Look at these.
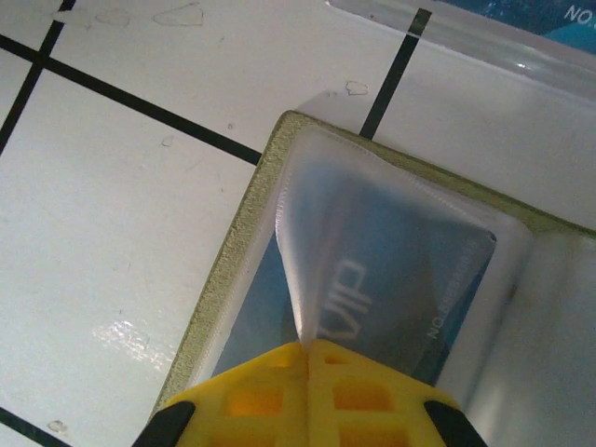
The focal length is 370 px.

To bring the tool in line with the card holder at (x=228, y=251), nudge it left.
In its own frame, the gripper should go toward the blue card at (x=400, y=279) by 1.0in right and 0.6in up.
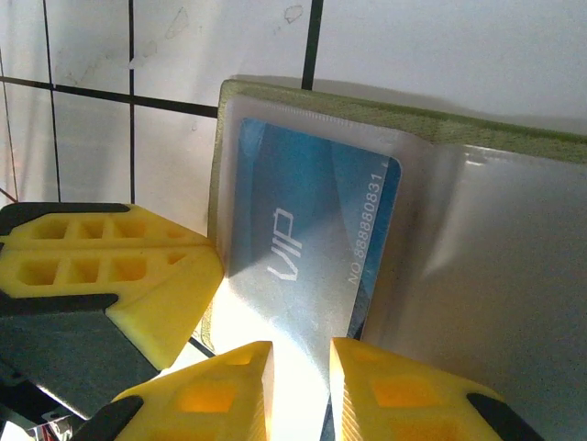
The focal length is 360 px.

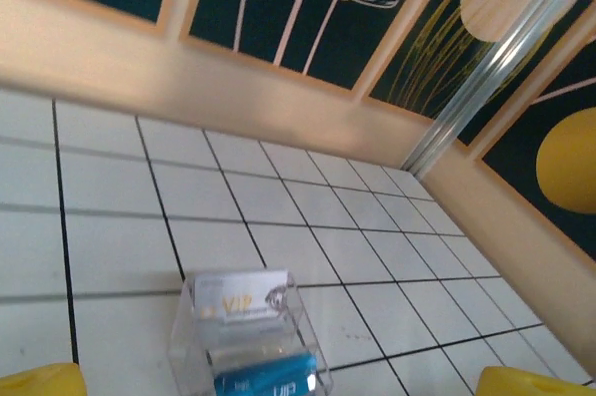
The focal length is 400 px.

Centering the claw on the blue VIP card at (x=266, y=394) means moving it 0.3in left and 6.1in down.
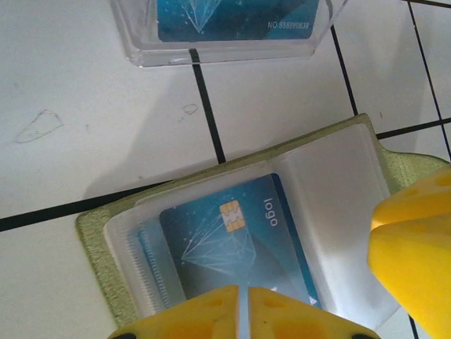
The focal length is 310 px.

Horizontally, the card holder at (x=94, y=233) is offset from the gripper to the left.
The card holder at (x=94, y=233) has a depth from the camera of 4.2in.
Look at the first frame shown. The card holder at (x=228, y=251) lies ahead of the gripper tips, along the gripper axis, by 0.8in.
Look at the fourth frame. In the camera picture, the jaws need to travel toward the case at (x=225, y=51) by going up.
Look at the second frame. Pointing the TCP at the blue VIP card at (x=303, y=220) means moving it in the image up.
